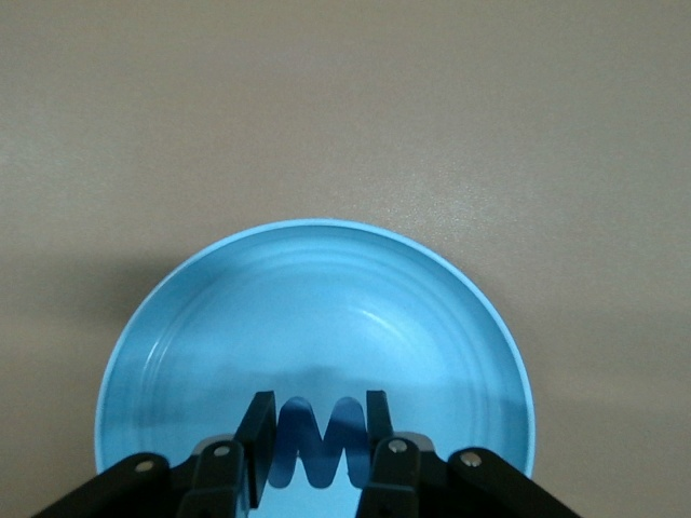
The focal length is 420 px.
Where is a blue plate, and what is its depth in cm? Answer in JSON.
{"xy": [322, 312], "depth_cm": 20.3}
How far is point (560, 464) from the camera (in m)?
0.214
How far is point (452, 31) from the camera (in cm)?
20.8
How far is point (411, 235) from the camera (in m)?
0.210
